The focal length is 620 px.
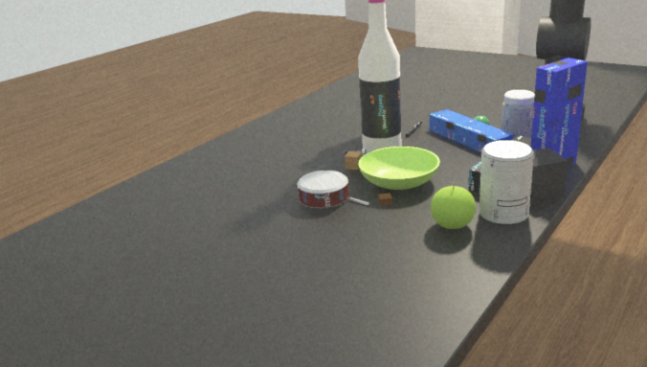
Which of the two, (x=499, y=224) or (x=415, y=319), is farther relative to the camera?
(x=499, y=224)

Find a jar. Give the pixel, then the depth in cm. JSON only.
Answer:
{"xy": [518, 112], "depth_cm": 116.3}

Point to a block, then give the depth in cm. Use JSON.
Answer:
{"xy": [547, 174], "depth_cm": 97.7}

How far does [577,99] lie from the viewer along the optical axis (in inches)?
41.22

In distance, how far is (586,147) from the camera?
1.167 m

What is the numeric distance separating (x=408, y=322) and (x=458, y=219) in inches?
8.55

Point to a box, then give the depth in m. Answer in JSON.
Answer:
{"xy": [559, 107], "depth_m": 1.024}

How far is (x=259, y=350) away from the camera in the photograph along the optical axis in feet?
2.341

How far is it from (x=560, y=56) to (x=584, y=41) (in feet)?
0.177

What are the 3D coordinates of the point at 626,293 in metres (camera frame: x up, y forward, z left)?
(-0.345, 1.921, -0.950)

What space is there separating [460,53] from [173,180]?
1059 millimetres

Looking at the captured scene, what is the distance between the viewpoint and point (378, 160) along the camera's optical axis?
3.707 feet

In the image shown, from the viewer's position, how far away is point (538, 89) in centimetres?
102.7

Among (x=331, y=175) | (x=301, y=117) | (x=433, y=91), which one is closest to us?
(x=331, y=175)

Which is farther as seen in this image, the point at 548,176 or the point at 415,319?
the point at 548,176

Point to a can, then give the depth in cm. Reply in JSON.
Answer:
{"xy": [505, 182], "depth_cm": 89.2}

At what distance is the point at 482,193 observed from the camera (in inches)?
36.59

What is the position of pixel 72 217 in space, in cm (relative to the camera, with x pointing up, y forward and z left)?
(-5.7, 106.2, 42.4)

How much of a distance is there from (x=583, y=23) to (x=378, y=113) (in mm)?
440

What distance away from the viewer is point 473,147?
1.197 m

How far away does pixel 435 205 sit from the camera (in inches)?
35.85
